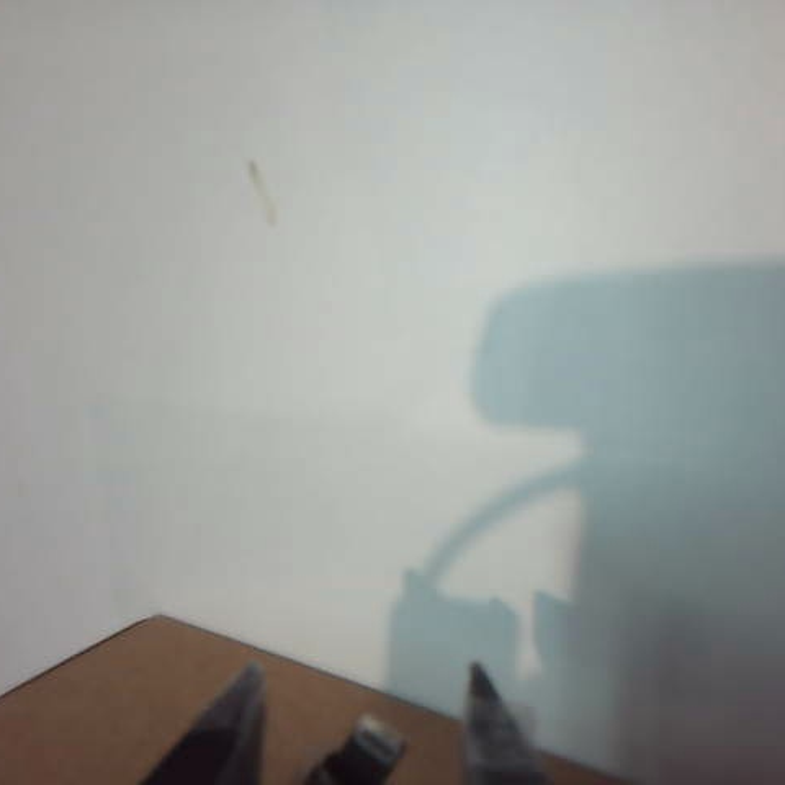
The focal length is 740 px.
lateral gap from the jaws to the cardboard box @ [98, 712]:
Left 5.9 cm.
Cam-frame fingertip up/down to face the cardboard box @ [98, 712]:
Down.
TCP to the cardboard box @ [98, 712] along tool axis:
3.5 cm.
